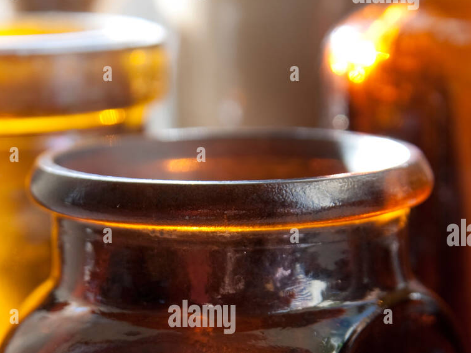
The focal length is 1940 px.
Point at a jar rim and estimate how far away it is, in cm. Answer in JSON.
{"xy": [234, 201], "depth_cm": 25.4}
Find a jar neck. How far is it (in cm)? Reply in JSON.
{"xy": [228, 265], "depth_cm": 26.1}
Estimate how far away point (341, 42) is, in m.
0.325
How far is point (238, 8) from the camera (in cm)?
35.8
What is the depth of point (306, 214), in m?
0.256
